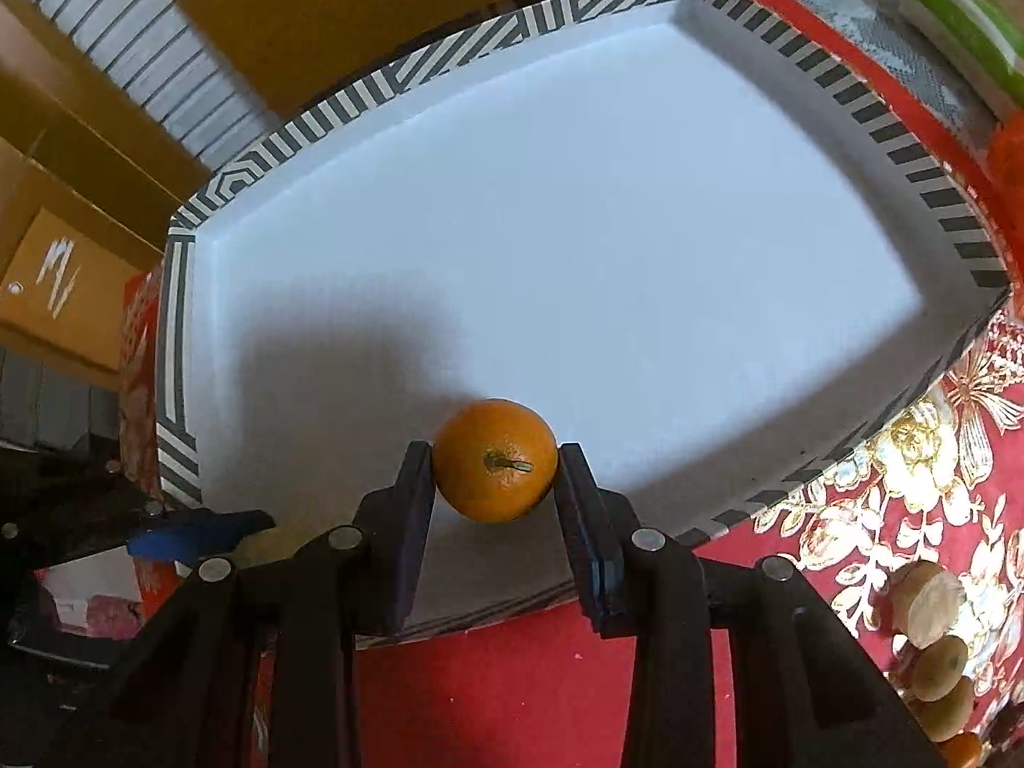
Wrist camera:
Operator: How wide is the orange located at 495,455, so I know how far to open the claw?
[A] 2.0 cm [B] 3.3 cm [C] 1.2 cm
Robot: [B]
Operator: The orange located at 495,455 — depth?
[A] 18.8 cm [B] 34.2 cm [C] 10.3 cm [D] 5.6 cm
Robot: [C]
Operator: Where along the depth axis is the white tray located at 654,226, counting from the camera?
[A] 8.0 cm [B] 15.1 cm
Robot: [B]
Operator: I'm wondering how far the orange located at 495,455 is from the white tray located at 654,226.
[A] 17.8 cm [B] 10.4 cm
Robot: [B]
